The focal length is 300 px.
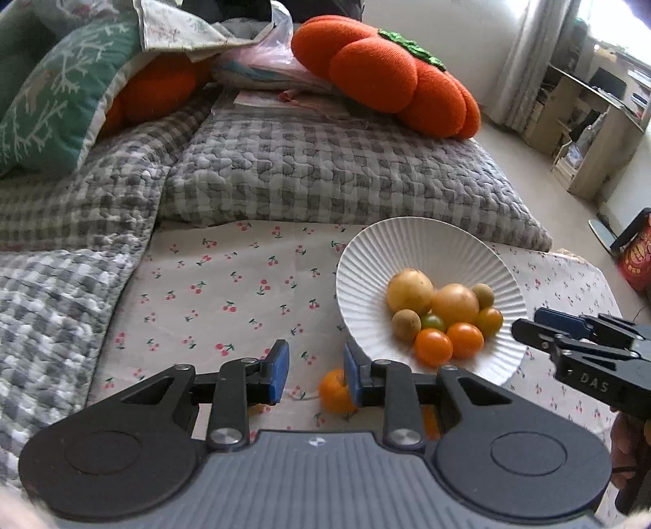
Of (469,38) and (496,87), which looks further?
(496,87)

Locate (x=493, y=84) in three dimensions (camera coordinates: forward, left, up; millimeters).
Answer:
(1712, -1394, 1521)

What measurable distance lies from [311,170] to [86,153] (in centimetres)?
30.9

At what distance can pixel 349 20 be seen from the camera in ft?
1.305

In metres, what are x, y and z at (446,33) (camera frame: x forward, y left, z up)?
(1.492, -0.935, 1.758)

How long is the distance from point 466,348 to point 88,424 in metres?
0.275

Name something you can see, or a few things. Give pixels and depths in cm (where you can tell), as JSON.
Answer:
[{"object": "white plate", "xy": [365, 260], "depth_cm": 31.0}, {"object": "orange pumpkin cushion", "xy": [387, 73], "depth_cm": 34.1}, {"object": "cherry-print worktop", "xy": [212, 293], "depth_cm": 30.5}, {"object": "pale curtain", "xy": [533, 53]}, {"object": "grey checked quilt", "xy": [325, 175], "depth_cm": 35.4}, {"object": "green patterned pillow", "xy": [53, 110]}]

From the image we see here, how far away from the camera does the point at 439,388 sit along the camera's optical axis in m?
0.088

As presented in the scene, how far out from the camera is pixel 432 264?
0.333 metres

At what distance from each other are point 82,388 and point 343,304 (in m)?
0.254

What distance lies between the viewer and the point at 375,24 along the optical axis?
1.529 metres

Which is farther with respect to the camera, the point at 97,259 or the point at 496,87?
the point at 496,87

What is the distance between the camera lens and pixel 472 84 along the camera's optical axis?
1.766m

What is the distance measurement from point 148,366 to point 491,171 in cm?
53.5

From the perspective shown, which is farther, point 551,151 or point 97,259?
point 551,151

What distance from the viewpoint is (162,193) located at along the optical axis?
33.6 cm

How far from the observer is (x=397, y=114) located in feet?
1.344

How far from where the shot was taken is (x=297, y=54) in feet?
1.266
